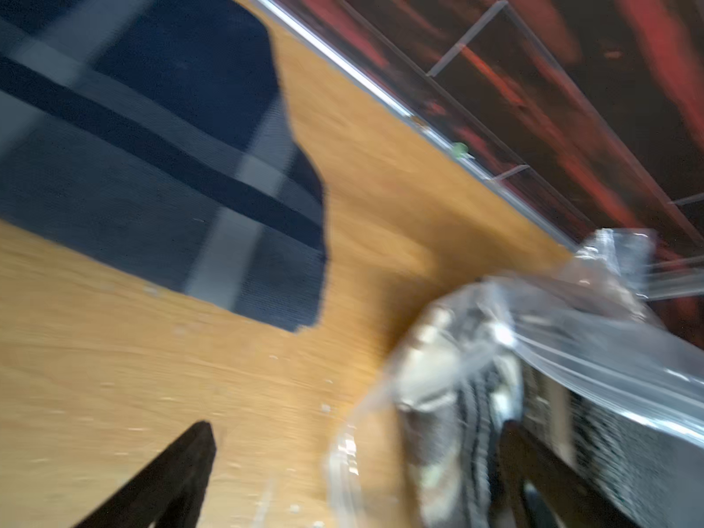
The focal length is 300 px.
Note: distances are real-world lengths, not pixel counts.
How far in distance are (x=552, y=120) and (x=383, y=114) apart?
0.225m

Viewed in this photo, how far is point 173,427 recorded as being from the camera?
200 millimetres

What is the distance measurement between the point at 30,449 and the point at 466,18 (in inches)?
19.13

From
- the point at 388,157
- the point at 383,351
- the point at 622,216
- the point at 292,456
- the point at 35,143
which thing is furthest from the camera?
the point at 622,216

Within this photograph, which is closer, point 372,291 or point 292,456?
point 292,456

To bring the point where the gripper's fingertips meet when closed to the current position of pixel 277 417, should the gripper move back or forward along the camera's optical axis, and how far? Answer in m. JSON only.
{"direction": "forward", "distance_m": 0.142}

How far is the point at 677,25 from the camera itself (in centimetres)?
28.6

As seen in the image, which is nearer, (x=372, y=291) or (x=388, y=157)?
(x=372, y=291)

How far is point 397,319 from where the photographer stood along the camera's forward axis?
32.5 centimetres

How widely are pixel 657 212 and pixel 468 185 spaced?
341mm

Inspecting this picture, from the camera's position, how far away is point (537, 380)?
278 mm

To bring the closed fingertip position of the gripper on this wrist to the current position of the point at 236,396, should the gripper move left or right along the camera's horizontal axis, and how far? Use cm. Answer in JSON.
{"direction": "left", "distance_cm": 8.8}

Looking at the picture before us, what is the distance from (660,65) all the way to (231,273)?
476 mm

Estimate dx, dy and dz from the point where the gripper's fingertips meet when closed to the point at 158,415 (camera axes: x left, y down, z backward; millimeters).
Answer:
(130, 45, -102)

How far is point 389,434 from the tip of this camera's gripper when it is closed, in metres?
0.221

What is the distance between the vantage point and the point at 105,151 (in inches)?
7.81

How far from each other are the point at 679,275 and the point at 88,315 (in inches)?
39.09

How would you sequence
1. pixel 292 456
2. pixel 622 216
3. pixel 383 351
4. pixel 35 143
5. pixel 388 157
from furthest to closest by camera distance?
pixel 622 216 → pixel 388 157 → pixel 383 351 → pixel 292 456 → pixel 35 143

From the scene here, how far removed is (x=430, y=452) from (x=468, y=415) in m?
0.046

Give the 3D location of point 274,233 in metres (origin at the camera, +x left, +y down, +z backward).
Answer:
(0.066, -0.024, -0.252)

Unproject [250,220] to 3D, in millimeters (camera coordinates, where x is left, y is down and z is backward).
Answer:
(83, -33, -242)

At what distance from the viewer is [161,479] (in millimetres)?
73

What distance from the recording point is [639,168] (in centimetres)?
44.0

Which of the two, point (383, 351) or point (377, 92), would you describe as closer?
point (383, 351)

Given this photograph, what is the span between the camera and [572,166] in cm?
46.3

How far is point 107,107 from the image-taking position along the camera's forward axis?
20.3cm

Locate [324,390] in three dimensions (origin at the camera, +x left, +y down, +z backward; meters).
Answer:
(0.024, 0.106, -0.262)
